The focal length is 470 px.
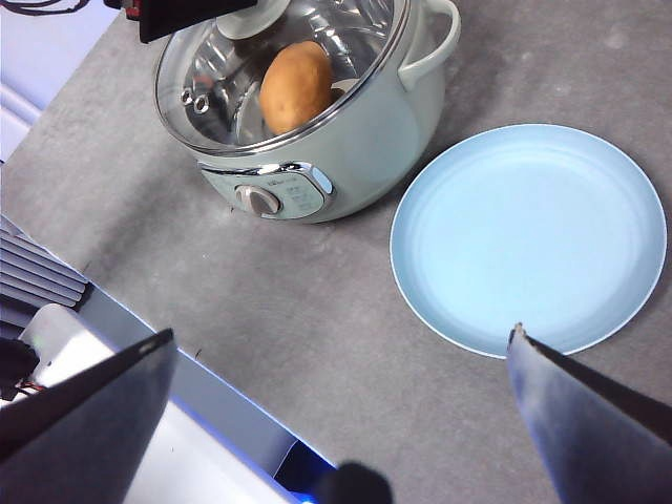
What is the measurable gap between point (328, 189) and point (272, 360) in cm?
16.6

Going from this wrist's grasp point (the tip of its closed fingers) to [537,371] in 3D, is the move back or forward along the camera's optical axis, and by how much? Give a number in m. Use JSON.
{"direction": "back", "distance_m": 0.018}

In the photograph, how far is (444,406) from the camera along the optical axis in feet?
1.190

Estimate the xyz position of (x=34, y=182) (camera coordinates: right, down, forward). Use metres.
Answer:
(-0.452, -0.100, 0.692)

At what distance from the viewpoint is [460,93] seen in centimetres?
47.2

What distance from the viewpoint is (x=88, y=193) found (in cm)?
63.2

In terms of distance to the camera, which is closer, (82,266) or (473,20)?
(473,20)

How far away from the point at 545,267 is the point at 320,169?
19.2 cm

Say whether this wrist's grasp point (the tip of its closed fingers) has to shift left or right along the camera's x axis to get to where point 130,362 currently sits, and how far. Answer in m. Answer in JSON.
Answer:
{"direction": "left", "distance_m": 0.047}

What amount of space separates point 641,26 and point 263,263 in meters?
0.414

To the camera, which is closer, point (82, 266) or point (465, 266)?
point (465, 266)

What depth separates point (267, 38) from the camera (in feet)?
1.560

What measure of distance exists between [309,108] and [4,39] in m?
1.152

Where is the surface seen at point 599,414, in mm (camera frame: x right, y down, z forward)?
(51, 33, 95)

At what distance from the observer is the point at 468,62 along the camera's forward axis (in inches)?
19.03

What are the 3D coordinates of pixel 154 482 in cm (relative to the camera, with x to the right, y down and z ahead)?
(-17.6, 21.6, 44.3)

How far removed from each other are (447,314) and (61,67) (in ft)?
4.390

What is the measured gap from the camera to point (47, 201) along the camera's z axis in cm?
66.0

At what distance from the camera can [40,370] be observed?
1.737 ft

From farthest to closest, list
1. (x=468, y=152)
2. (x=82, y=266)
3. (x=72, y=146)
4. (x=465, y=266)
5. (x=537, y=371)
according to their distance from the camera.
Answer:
1. (x=72, y=146)
2. (x=82, y=266)
3. (x=468, y=152)
4. (x=465, y=266)
5. (x=537, y=371)

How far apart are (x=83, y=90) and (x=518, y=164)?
671 millimetres

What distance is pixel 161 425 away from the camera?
0.461 metres

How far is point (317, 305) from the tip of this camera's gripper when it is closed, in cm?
30.6

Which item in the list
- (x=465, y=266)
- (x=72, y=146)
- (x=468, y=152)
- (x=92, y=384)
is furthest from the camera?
(x=72, y=146)

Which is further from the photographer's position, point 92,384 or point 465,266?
point 465,266

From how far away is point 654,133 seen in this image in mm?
384

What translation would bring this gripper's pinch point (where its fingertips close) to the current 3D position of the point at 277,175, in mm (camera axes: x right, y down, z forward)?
(-52, -85, 236)
